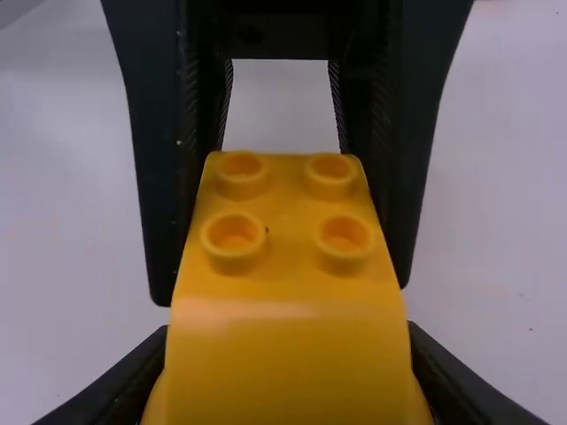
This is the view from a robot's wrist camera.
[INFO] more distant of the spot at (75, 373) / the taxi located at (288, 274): The spot at (75, 373)
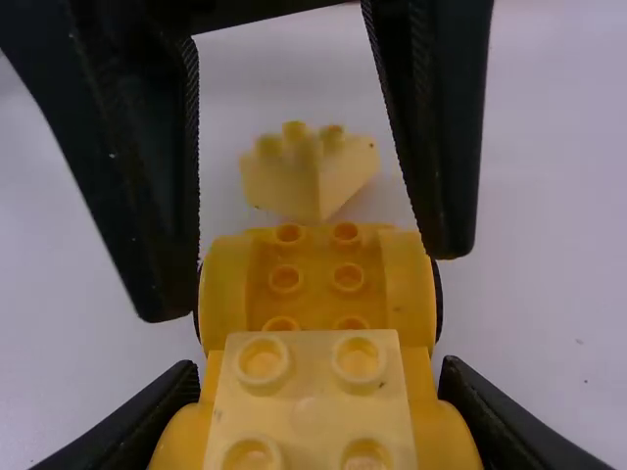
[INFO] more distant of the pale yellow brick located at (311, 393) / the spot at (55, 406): The spot at (55, 406)
